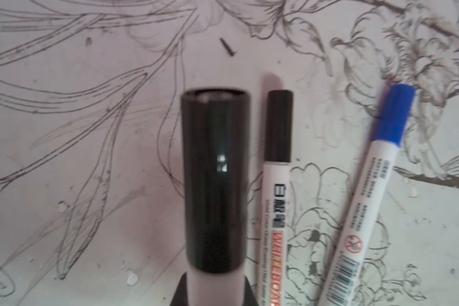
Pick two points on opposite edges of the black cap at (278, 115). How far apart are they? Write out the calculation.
True span ~ 3.4 cm
Opposite edges: (276, 161), (280, 90)
Apparent span = sqrt((280 - 276)**2 + (161 - 90)**2) = 71 px
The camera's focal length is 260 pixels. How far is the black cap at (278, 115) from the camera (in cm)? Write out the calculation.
Distance = focal length * true span / apparent span = 260 * 3.4 / 71 = 12.5 cm
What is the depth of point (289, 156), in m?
0.130
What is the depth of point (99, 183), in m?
0.119
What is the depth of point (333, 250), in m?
0.148
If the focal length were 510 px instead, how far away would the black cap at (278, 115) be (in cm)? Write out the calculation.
Distance = focal length * true span / apparent span = 510 * 3.4 / 71 = 24.4 cm
